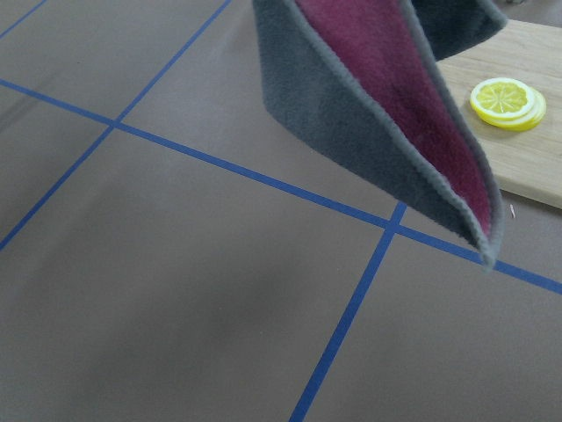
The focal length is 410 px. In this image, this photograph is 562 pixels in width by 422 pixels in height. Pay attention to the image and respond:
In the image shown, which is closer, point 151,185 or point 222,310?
point 222,310

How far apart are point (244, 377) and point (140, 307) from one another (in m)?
0.13

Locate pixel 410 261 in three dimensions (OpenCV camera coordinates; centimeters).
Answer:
(12.0, 4.9, 38.1)

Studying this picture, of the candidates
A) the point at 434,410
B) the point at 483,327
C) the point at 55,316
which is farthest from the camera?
the point at 55,316

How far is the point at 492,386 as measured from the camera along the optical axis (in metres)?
0.32

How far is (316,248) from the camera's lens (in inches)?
15.91

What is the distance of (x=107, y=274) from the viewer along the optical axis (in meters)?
0.43

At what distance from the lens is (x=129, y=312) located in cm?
39.9

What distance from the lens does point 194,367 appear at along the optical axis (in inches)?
14.17

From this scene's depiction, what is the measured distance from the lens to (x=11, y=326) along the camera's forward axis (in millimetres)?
411

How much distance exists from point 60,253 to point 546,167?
1.690 feet

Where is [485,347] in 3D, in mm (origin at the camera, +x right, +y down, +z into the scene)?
(166, 113, 331)

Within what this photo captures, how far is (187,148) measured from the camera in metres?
0.51

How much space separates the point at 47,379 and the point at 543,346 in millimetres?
433

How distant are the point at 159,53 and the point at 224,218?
1.119 ft

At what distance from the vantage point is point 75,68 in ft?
2.12

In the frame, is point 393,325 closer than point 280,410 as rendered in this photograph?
No

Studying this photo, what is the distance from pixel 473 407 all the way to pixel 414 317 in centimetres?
7.9

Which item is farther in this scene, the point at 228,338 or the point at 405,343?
the point at 228,338

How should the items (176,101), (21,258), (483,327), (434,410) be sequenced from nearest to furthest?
(434,410)
(483,327)
(21,258)
(176,101)

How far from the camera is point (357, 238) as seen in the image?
15.86 inches

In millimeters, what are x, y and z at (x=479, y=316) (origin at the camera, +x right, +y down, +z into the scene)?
(167, 91, 345)

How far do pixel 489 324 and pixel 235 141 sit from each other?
335mm
